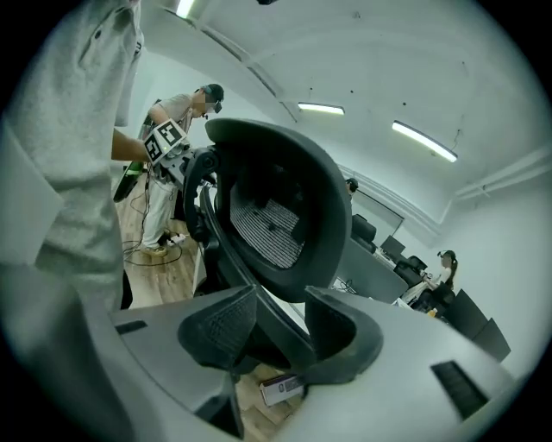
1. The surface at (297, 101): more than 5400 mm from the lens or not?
No
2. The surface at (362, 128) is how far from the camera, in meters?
Depth: 2.597 m.
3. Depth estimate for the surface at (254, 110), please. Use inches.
It's roughly 126.2 in from the lens.
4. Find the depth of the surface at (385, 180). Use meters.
I'd estimate 2.624 m.
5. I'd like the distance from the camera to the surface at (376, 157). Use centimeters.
It's about 268.7 cm away.
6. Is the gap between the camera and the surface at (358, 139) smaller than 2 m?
No
